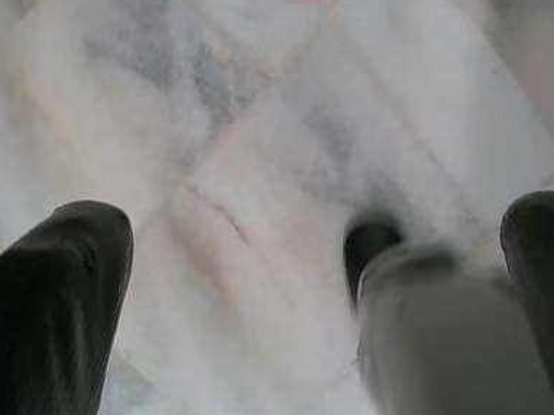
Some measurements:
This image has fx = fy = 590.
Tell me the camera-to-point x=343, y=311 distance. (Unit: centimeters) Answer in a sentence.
The camera is 63.6 centimetres from point x=343, y=311.
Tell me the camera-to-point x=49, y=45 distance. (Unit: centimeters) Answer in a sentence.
The camera is 66.3 centimetres from point x=49, y=45.
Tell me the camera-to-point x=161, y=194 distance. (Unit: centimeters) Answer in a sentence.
The camera is 65.4 centimetres from point x=161, y=194.
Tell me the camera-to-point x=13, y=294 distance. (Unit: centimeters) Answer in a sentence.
The camera is 6.8 centimetres from point x=13, y=294.
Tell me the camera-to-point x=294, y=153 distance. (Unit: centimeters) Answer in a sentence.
The camera is 63.5 centimetres from point x=294, y=153.
